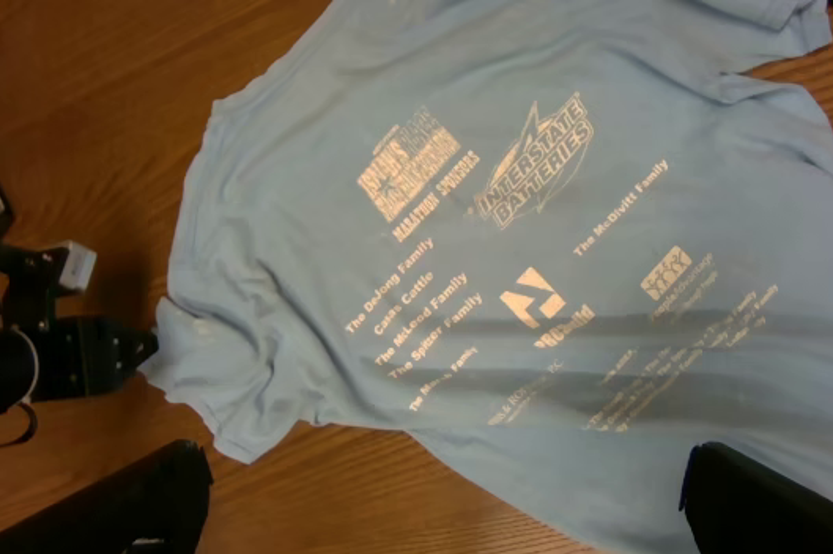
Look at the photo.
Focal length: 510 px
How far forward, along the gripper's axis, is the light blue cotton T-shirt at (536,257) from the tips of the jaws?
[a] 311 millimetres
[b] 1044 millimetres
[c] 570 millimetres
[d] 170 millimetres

a

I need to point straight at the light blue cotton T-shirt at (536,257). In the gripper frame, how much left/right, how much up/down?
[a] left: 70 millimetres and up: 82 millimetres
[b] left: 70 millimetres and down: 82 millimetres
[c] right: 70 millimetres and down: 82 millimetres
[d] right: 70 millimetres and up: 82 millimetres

c

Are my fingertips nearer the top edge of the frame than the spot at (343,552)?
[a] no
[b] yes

b

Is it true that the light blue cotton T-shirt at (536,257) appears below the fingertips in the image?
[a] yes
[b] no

b

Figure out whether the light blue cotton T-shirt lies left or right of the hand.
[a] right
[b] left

a

